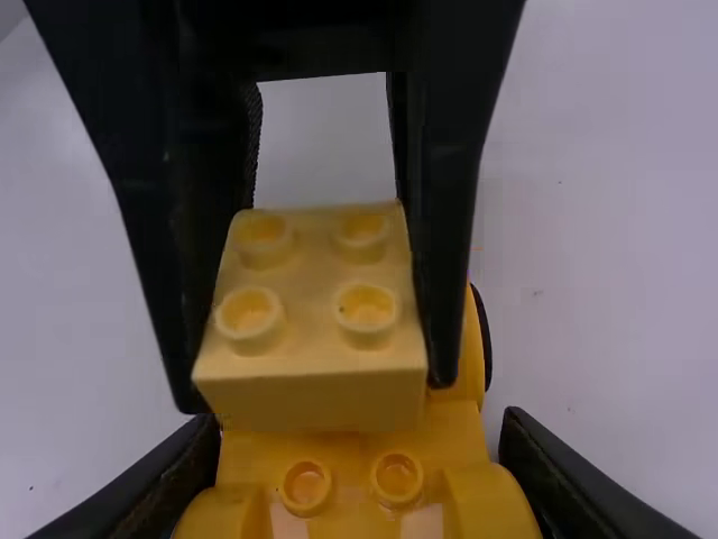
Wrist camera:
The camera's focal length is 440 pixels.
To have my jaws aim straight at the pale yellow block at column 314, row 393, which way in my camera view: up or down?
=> Up
